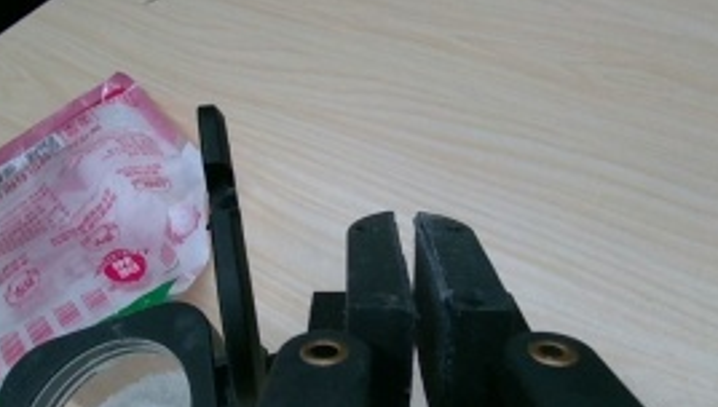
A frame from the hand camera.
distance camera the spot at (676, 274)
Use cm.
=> Somewhere near 25.7 centimeters.
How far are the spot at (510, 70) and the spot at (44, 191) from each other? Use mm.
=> Roughly 284 millimeters in a straight line.
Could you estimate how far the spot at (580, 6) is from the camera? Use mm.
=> Roughly 389 millimeters from the viewpoint.
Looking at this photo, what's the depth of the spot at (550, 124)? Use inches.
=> Roughly 12.9 inches.
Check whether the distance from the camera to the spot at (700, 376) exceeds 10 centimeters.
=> yes
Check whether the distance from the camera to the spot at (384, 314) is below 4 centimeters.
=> no
